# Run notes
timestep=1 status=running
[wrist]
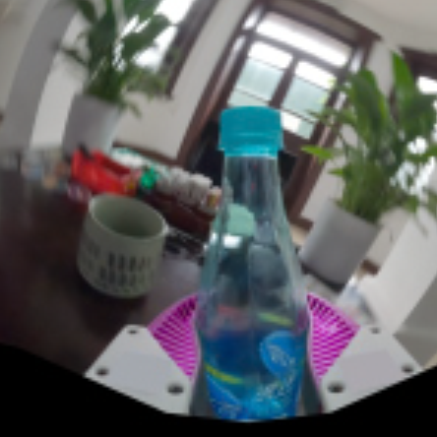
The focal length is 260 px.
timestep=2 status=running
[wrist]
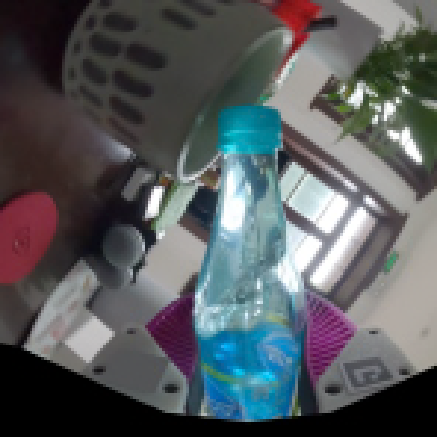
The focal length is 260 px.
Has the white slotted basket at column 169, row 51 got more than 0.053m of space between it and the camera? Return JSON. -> {"answer": true}
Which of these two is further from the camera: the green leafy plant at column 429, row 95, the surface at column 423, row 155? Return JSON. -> {"answer": "surface at column 423, row 155"}
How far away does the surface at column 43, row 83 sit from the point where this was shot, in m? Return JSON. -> {"answer_m": 0.09}
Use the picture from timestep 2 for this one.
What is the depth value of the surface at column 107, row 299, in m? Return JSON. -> {"answer_m": 0.43}
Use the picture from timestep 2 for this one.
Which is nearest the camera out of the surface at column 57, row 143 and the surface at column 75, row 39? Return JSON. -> {"answer": "surface at column 75, row 39"}
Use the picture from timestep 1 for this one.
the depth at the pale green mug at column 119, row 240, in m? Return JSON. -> {"answer_m": 0.24}
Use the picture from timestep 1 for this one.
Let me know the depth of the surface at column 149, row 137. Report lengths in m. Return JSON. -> {"answer_m": 3.42}
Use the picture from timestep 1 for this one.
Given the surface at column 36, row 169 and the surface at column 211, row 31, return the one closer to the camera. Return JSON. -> {"answer": "surface at column 36, row 169"}
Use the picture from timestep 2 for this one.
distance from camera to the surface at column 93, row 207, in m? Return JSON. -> {"answer_m": 0.25}
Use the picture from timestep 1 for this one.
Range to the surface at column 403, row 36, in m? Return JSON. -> {"answer_m": 2.20}
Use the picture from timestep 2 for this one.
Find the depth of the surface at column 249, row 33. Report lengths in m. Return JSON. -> {"answer_m": 0.07}
